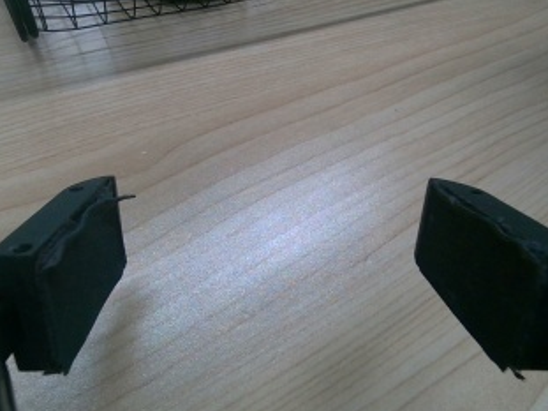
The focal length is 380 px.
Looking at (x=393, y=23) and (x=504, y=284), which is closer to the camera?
(x=504, y=284)

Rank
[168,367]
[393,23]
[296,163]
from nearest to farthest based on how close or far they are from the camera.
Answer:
[168,367] → [296,163] → [393,23]

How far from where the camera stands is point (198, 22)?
19.6cm

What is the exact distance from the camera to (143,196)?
13.8 centimetres

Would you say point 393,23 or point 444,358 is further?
point 393,23

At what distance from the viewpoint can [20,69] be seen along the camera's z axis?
0.156 m

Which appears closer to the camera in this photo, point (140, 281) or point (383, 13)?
point (140, 281)

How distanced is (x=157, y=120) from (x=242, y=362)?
3.98 inches

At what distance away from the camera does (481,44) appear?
0.241 metres

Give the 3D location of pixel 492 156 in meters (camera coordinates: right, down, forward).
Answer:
(0.104, -0.024, 0.190)

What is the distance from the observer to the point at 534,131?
20.7cm

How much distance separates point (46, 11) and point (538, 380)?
254 mm

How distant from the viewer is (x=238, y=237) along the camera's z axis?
138 millimetres

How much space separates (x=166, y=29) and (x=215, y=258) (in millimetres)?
126

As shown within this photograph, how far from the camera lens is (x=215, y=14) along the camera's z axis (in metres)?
0.203

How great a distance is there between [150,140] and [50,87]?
0.166 feet

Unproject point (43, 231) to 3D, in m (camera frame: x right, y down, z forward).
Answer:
(-0.045, 0.005, 0.070)

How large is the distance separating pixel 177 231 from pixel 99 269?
49 mm

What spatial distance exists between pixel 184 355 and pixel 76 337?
0.142ft

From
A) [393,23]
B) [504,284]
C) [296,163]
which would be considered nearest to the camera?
[504,284]

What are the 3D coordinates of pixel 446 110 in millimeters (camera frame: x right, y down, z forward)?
(87, -49, 201)

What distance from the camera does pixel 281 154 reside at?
0.532 ft

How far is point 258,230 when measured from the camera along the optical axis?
0.464ft
